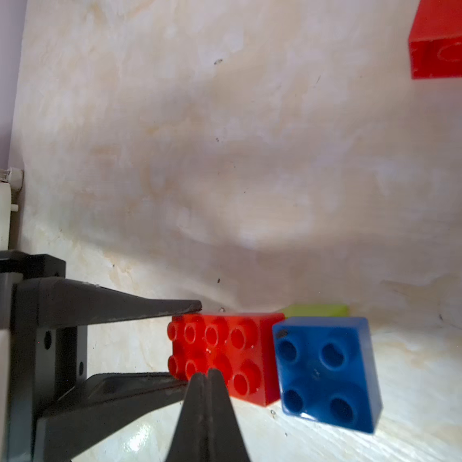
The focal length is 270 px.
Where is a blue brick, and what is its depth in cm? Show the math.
Position in the image: (326, 366)
Opposite edges: (280, 382), (375, 369)
Span in pixels = √((375 − 280)² + (382 − 369)²) = 96 px
Actual span ≈ 3.3 cm
Depth = focal length × actual span ÷ span in pixels = 270 × 3.3 ÷ 96 = 9.3 cm
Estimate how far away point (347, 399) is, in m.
0.09
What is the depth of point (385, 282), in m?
0.14
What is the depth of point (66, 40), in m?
0.41
